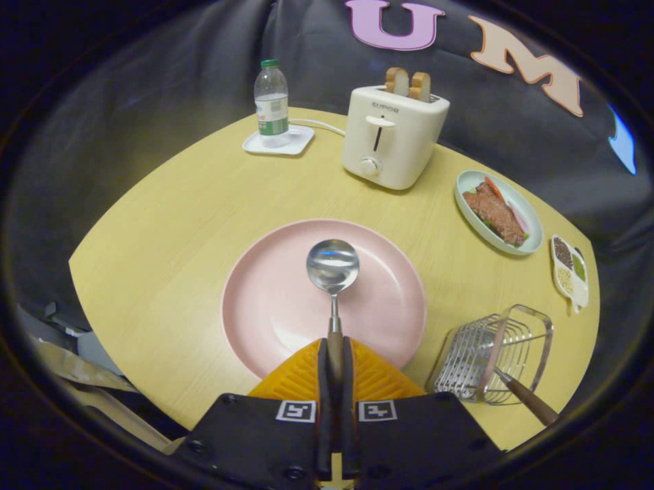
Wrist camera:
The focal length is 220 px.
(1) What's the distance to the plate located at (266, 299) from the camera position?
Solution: Roughly 22.9 centimetres.
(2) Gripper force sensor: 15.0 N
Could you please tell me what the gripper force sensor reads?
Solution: 15.0 N
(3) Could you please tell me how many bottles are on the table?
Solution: There is one bottle on the table.
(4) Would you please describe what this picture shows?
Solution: A gripper holds a metal spoon over a pink plate on a light wooden-looking table, with a toaster holding bread, a bottle, a plate of food, a small divided dish and a wire basket around it.
